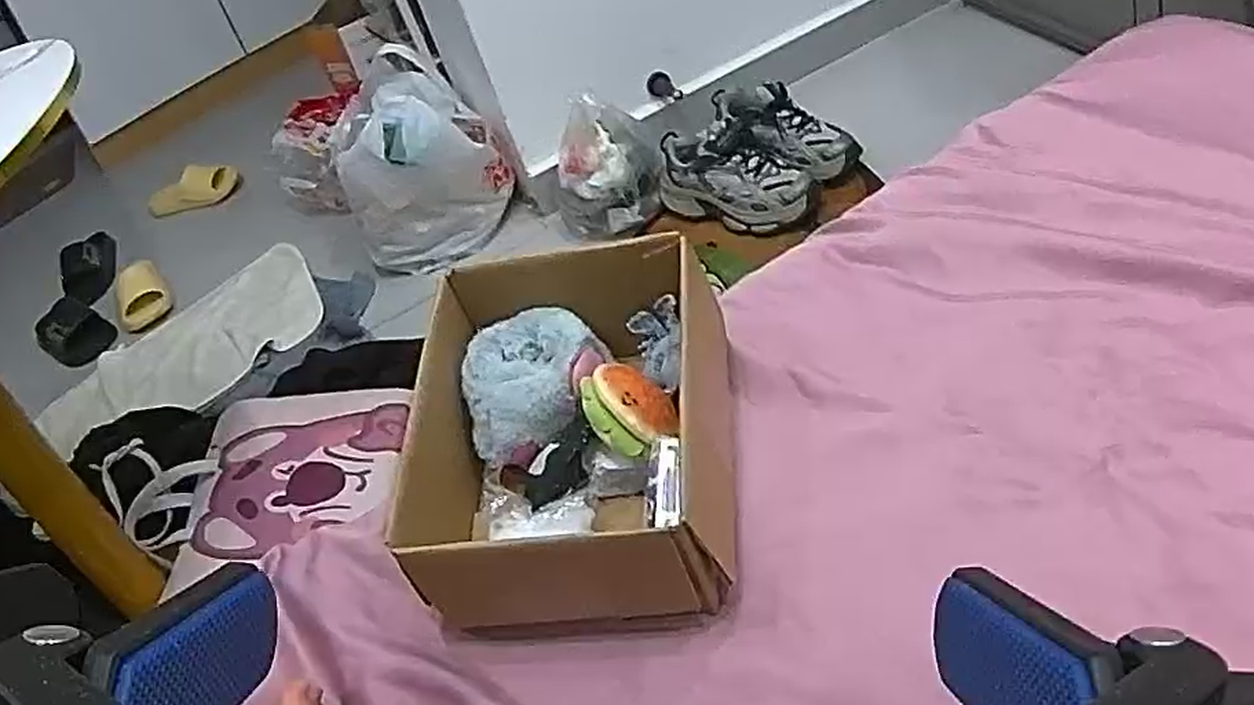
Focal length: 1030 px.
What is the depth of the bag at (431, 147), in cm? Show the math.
Actual span ≈ 23.4 cm
Edge pixels: (345, 191), (483, 122)
Span in the image = √((483 - 345)² + (191 - 122)²) = 154 px
Distance from the camera = focal length × actual span / span in the image = 1030 × 23.4 / 154 = 156.5 cm
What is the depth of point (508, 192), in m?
1.627
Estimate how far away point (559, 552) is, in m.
0.468
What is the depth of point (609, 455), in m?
0.555
